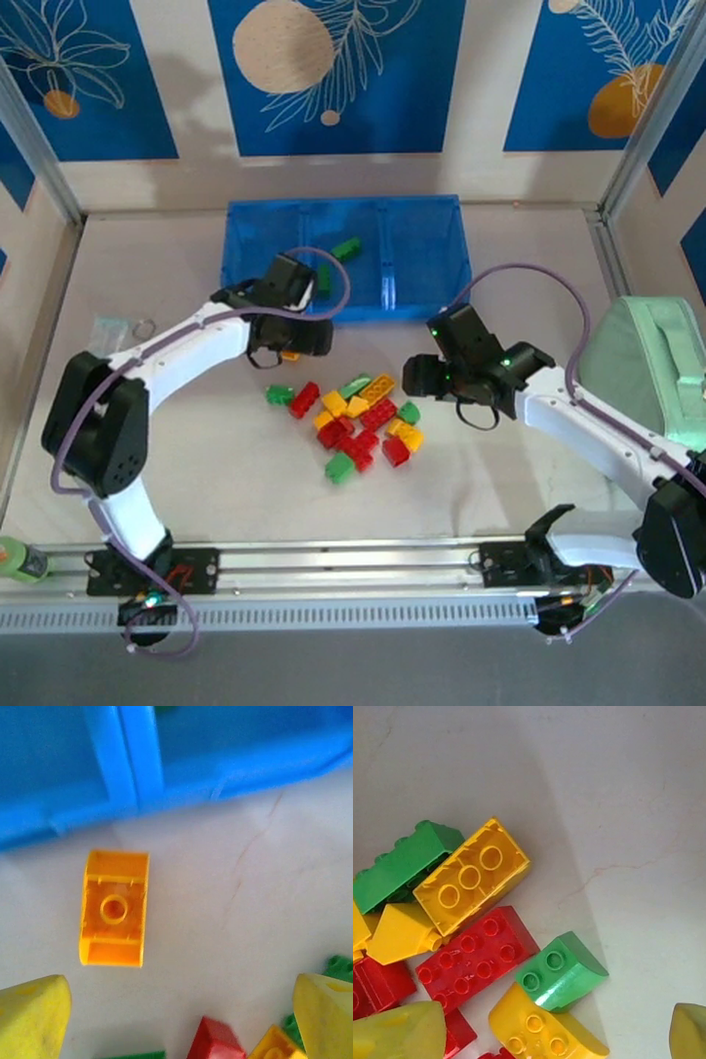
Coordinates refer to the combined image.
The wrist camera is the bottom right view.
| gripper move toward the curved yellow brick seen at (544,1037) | left: 0.006m / down: 0.084m / forward: 0.069m |
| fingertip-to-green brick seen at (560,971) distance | 0.089m |
